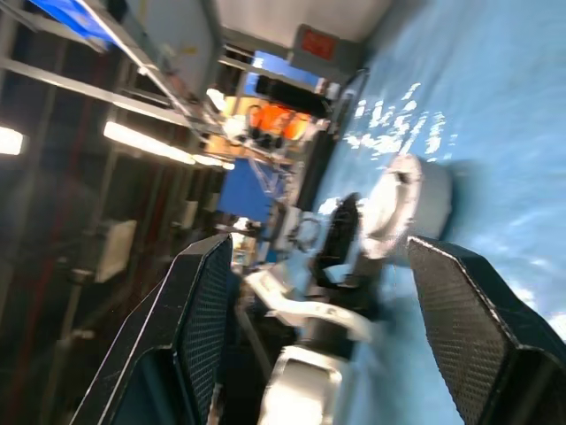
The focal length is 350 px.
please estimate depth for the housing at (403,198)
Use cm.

About 26.1 centimeters

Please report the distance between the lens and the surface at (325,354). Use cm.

About 26.2 centimeters

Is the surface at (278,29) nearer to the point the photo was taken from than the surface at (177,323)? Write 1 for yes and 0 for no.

0

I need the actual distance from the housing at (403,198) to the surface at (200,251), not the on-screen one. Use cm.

About 21.1 centimeters

